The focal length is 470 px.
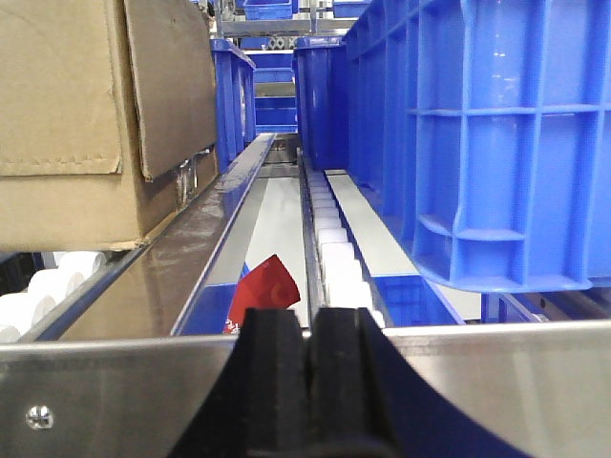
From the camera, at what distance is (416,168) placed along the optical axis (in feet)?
0.859

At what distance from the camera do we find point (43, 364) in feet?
0.545

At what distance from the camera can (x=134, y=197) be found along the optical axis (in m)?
0.320

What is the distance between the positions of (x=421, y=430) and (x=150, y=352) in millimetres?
128

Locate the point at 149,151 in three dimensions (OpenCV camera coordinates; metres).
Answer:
(-0.109, -0.043, 0.328)

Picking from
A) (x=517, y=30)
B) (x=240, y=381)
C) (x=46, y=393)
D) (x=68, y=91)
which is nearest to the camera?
(x=240, y=381)

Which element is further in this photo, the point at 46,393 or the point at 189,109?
the point at 189,109

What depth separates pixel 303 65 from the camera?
0.661 meters

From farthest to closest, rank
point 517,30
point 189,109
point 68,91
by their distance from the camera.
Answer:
point 189,109 > point 68,91 > point 517,30

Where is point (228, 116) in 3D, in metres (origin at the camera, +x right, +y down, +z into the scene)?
(-0.111, -0.139, 0.676)

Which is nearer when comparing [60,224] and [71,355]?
[71,355]

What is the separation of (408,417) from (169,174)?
352 mm

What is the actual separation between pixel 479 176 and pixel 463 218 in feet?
0.069

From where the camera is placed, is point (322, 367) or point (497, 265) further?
point (497, 265)

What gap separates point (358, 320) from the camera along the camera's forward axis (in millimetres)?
102

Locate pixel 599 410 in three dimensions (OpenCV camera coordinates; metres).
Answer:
(0.102, 0.069, 0.165)

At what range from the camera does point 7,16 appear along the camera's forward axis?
0.281m

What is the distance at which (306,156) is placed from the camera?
0.730m

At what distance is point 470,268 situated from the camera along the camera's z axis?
9.18 inches

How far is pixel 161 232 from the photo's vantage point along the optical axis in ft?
1.166

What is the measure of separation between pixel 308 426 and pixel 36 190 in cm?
30.4

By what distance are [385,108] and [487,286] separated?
0.534 feet

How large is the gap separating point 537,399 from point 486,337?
0.092ft
